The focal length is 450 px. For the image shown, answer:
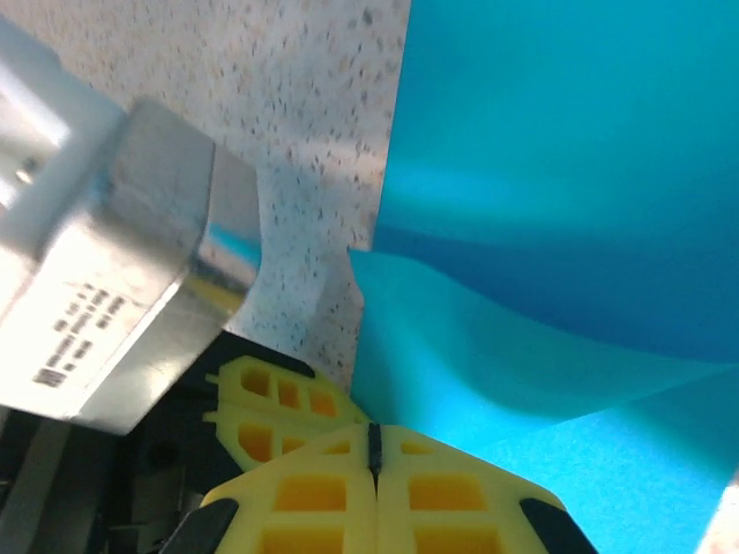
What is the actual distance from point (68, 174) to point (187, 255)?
1.7 centimetres

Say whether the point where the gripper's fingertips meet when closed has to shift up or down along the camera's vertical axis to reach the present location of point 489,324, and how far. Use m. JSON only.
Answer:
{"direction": "up", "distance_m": 0.023}

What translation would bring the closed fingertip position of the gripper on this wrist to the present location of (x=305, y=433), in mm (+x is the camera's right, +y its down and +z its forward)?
(-19, 7, 30)

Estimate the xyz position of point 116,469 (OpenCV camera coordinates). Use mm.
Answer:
(-53, 39, 93)

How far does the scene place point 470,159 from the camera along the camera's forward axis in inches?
4.56

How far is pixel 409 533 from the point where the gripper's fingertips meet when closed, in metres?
0.038

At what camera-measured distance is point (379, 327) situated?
144mm

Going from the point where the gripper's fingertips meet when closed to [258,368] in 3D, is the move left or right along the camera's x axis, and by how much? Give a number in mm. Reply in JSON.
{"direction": "left", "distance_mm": 34}

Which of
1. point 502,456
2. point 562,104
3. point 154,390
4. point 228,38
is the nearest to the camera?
point 154,390

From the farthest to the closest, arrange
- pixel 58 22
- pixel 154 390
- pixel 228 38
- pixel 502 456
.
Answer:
pixel 58 22, pixel 228 38, pixel 502 456, pixel 154 390

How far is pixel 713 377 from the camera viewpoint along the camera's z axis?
0.292ft

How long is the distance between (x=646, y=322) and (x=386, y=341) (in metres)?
0.073

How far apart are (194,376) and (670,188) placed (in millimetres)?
115

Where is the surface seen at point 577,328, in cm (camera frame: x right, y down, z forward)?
(4.8, 1.1, 10.5)

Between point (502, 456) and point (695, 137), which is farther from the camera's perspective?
point (502, 456)

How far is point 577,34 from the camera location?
0.312ft

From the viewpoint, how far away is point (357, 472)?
0.070 meters

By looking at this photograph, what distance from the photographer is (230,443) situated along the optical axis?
0.106 m

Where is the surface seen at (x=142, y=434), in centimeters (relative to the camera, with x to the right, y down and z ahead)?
(-5.0, 3.3, 9.8)

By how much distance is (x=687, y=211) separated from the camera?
0.288 feet

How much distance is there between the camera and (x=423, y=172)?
12.6 centimetres

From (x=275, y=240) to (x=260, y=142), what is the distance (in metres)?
0.037

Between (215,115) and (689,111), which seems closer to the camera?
(689,111)

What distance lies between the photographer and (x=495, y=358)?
0.392 ft

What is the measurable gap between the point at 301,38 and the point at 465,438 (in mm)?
136

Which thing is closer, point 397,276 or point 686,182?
point 686,182

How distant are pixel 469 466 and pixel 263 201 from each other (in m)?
0.132
